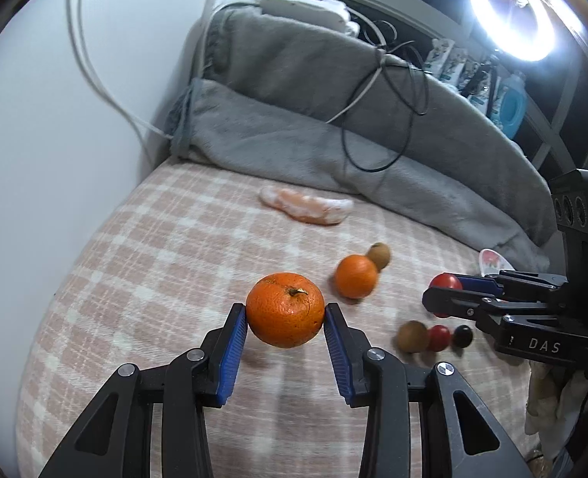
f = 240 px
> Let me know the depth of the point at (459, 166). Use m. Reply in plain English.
The point at (459, 166) has a depth from the camera of 0.30 m.
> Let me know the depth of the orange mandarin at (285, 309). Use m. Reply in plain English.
The orange mandarin at (285, 309) has a depth from the camera of 0.10 m.
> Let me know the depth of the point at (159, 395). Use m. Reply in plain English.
The point at (159, 395) has a depth from the camera of 0.06 m.
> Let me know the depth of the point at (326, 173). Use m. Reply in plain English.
The point at (326, 173) has a depth from the camera of 0.29 m.
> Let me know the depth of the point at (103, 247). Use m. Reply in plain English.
The point at (103, 247) has a depth from the camera of 0.15 m.
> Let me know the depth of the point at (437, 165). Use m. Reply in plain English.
The point at (437, 165) has a depth from the camera of 0.31 m.
